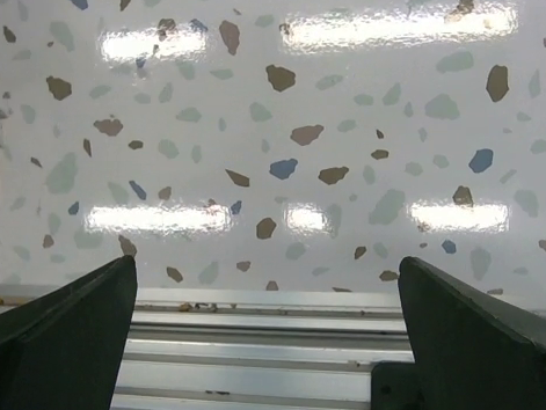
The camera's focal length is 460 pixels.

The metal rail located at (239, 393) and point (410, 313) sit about 23 centimeters from each other.
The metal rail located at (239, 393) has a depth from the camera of 33 centimeters.
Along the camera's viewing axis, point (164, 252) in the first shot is 32 centimeters out.
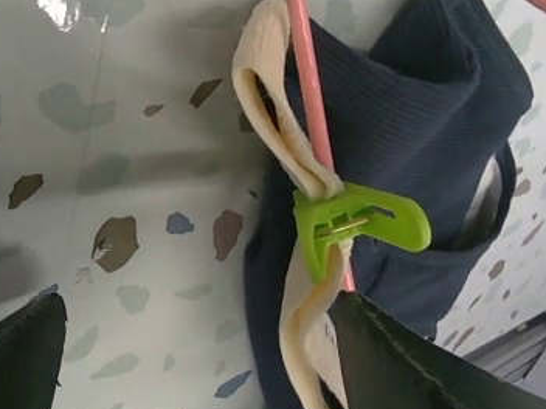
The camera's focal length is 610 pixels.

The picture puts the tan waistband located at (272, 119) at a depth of 14 centimeters.
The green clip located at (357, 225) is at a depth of 14 centimeters.
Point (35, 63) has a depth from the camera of 12 centimeters.
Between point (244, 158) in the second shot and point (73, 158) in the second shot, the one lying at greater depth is point (244, 158) in the second shot.
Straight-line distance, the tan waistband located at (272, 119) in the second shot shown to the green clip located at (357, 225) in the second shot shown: 3 centimeters.
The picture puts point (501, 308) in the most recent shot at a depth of 46 centimeters.
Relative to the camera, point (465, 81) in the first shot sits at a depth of 27 centimeters.
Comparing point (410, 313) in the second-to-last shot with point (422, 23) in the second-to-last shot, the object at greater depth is point (422, 23) in the second-to-last shot.
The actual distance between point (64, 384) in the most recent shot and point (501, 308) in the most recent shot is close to 36 centimeters.
